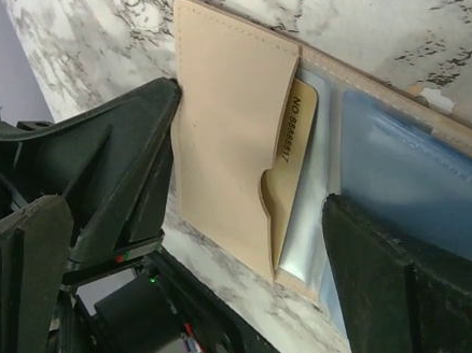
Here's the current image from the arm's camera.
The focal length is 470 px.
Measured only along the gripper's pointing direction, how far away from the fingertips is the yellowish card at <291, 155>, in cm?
1.6
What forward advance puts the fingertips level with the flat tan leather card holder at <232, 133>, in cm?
3.2
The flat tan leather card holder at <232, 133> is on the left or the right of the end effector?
right
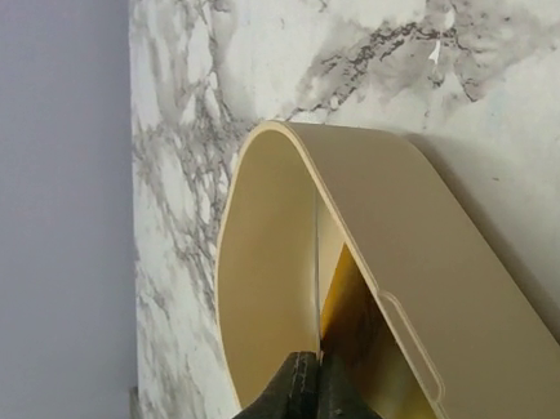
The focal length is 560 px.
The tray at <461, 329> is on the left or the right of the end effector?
right
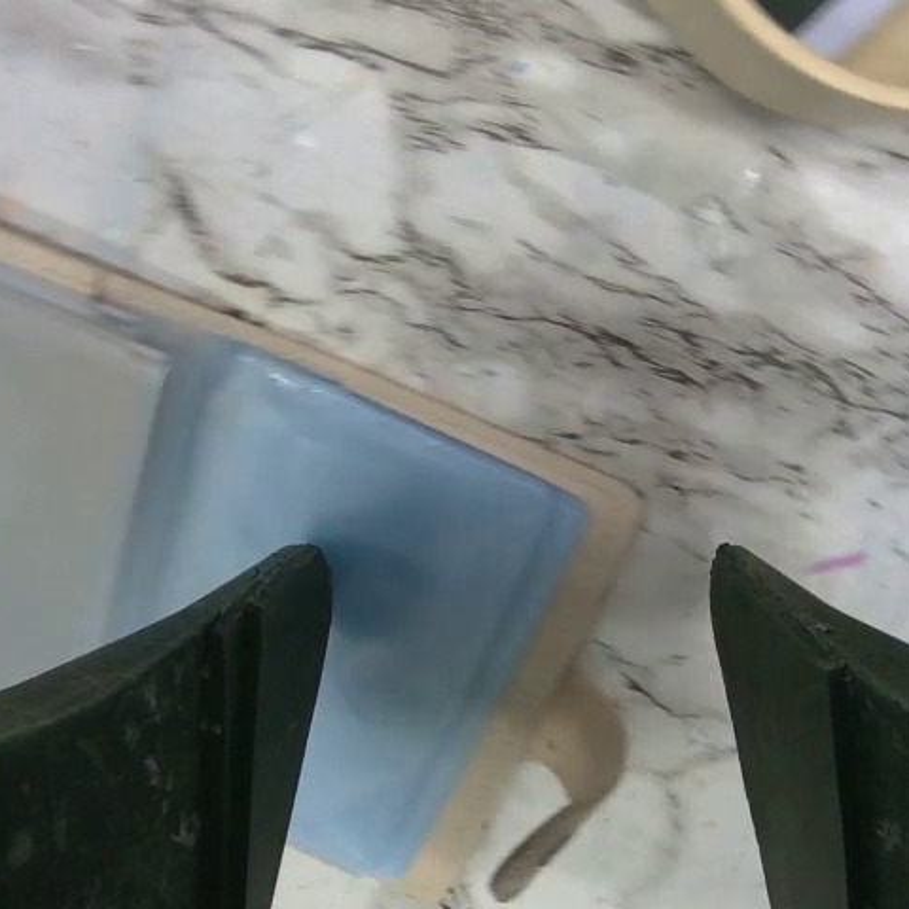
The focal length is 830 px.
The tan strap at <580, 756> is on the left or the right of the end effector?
right
